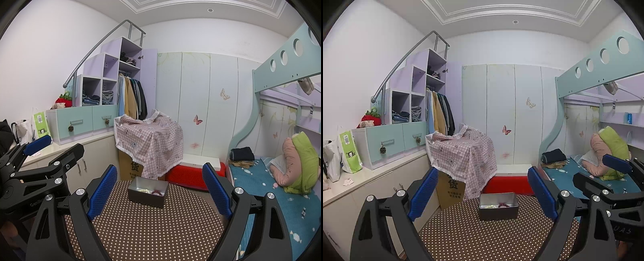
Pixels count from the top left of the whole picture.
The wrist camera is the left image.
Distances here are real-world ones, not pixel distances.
Euclidean distance the spot at [150, 64] to the spot at [96, 57]: 0.83 metres.
camera depth of the spot at [83, 136]: 1.01 metres.
the spot at [181, 205] observed depth: 0.43 metres.
the spot at [150, 64] depth estimate: 1.65 metres.
the spot at [157, 123] range from camera: 1.60 metres.
the spot at [214, 166]/the spot at [96, 57] closer to camera: The spot at [96, 57].
the spot at [110, 135] distance to camera: 1.22 metres.
